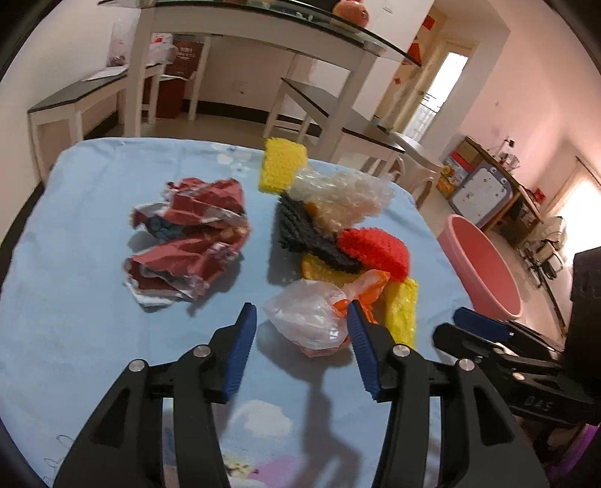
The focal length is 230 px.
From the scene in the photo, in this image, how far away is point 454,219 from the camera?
34.7 centimetres

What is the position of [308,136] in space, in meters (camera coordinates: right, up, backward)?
(0.061, 0.917, -1.758)

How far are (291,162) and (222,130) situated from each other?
1400 millimetres

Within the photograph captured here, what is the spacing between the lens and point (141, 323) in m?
0.119

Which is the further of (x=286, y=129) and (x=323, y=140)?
(x=286, y=129)

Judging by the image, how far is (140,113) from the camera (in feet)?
1.516

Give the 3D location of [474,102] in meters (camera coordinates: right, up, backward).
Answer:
(1.879, 1.566, -1.581)

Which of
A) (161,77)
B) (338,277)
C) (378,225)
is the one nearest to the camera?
(338,277)

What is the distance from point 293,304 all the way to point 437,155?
9.167 feet

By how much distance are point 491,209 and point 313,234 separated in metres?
2.434

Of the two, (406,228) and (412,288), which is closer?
(412,288)

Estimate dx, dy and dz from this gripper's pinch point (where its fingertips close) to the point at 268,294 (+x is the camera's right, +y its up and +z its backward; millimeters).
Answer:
(-25, -1, -42)

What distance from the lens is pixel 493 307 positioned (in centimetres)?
22.5

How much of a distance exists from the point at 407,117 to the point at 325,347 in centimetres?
361.9

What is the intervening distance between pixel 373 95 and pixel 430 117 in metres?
1.495

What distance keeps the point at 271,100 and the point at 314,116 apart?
3.101ft

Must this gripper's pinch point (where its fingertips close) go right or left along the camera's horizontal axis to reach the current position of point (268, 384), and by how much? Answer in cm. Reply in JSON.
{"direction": "left", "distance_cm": 2.1}

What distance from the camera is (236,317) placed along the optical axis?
151 millimetres

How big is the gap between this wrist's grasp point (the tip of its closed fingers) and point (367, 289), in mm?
48

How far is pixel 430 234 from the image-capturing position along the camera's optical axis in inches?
12.27

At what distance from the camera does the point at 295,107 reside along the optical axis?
1.594 m

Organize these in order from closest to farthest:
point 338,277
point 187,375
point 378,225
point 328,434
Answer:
point 187,375 < point 328,434 < point 338,277 < point 378,225

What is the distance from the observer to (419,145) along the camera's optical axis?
1046 mm

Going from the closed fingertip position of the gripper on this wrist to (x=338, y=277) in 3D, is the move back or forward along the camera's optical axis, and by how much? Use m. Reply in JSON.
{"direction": "forward", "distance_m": 0.054}

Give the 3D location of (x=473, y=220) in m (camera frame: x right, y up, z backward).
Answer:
(1.756, 0.269, -1.862)

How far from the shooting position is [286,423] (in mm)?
113

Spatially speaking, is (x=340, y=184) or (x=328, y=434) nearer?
(x=328, y=434)
